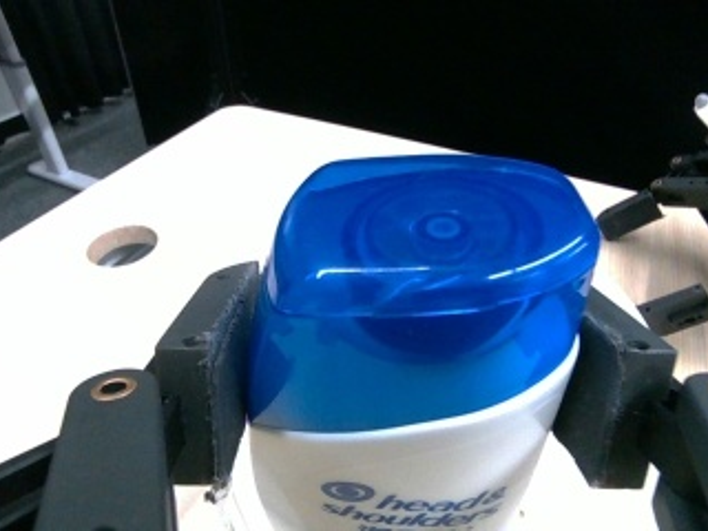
More than 200 millimeters between the camera and the spot at pixel (63, 321)? Yes
In this picture, how far from the camera is the spot at pixel (105, 275)? 319 millimeters
Need the farther of the spot at pixel (164, 63) and the spot at pixel (102, 348) from the camera. The spot at pixel (164, 63)
